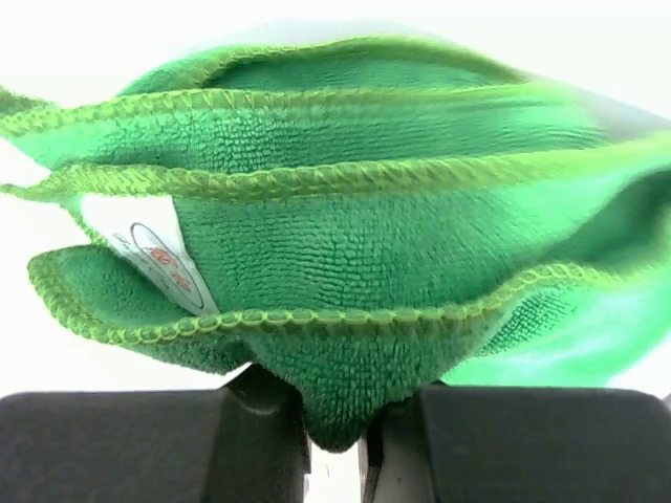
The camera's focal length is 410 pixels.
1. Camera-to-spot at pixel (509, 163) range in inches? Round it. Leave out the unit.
4
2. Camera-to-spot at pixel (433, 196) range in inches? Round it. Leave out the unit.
4
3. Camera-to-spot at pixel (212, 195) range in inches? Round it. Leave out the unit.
4
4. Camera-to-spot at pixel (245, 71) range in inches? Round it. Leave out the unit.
5
